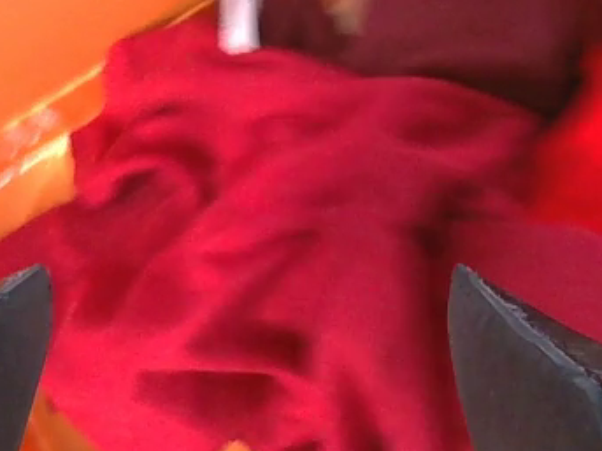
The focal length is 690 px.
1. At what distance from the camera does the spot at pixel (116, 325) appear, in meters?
0.241
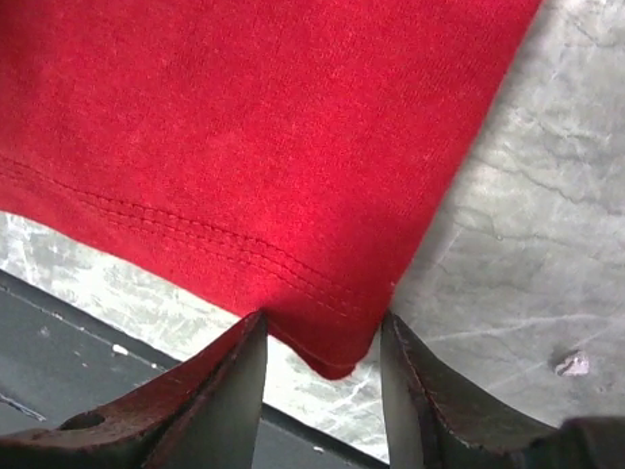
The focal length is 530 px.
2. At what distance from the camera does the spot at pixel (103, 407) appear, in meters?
0.085
